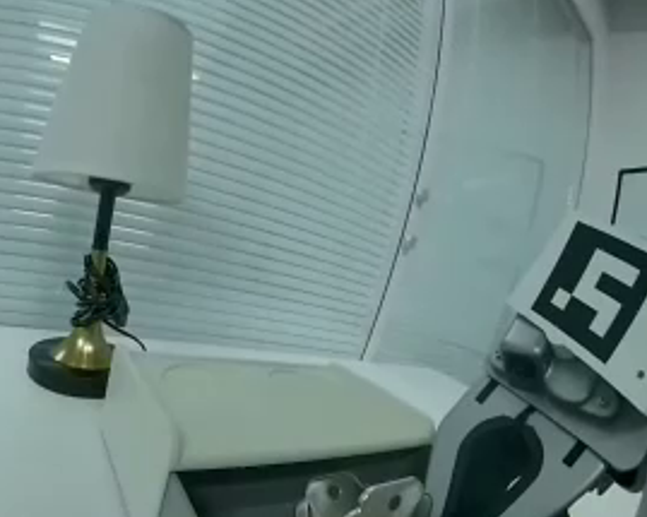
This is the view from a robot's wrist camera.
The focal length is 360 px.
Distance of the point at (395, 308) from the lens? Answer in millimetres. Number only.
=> 885
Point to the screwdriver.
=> screwdriver not found
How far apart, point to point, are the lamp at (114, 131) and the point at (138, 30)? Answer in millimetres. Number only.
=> 103
